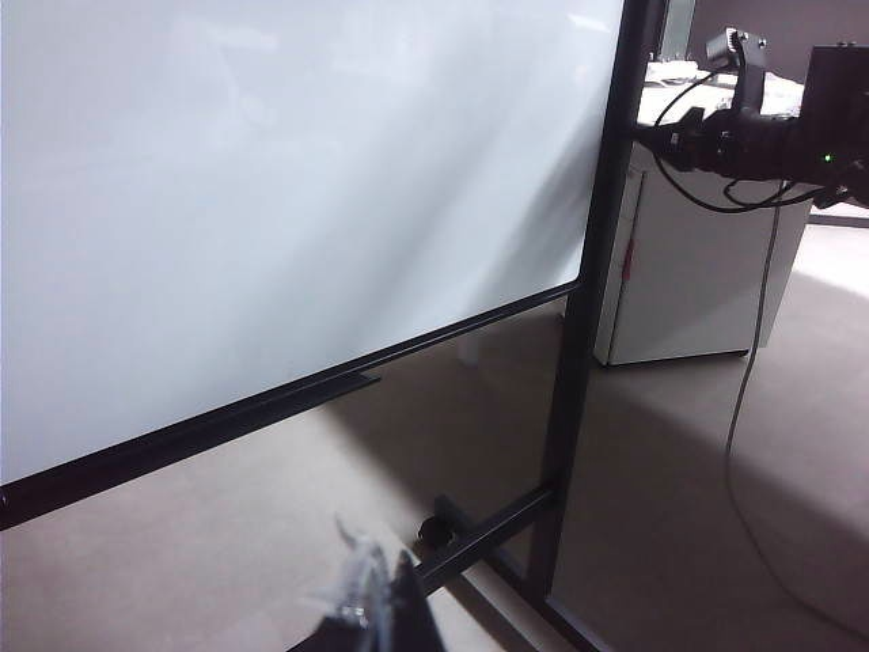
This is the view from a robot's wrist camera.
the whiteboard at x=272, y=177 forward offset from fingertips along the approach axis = 0.373 m.
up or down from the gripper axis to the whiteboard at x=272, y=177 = Down.
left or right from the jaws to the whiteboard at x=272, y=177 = Left.
